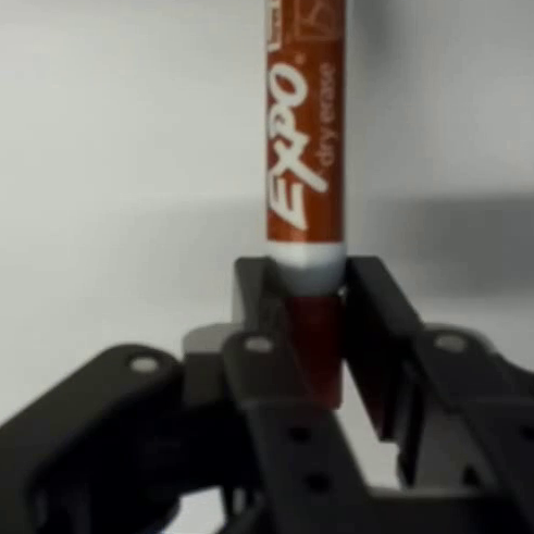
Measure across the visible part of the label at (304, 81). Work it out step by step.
Actual size: about 1.5 cm
Edge pixels: (265, 81), (343, 81)
Apparent size = 343 - 265 = 78 px
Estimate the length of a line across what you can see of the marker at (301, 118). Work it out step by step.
Actual size: about 1.6 cm
Edge pixels: (265, 118), (343, 119)
Apparent size = sqrt((343 - 265)^2 + (119 - 118)^2) = 78 px
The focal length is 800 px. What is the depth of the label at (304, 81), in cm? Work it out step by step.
Depth = focal length * actual size / apparent size = 800 * 1.5 / 78 = 15.4 cm
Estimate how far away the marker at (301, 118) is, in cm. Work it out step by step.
Depth = focal length * actual size / apparent size = 800 * 1.6 / 78 = 16.4 cm
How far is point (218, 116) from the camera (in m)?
0.21
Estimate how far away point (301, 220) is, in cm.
16.2
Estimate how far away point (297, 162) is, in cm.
16.1
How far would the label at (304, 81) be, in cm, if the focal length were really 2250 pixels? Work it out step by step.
Depth = focal length * actual size / apparent size = 2250 * 1.5 / 78 = 43.3 cm
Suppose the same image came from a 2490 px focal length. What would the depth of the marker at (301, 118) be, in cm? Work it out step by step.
Depth = focal length * actual size / apparent size = 2490 * 1.6 / 78 = 51.1 cm
